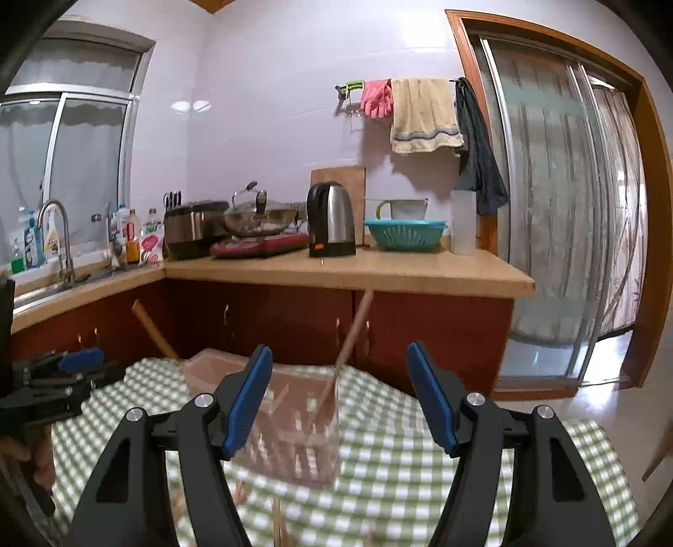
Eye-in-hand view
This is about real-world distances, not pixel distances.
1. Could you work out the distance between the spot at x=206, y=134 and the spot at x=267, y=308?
134.5 cm or so.
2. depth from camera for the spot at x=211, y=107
It's about 123.3 cm away.
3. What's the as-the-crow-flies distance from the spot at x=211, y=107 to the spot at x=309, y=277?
Best guess: 150.1 cm.
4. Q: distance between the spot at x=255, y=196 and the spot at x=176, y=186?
Approximately 98.3 cm.
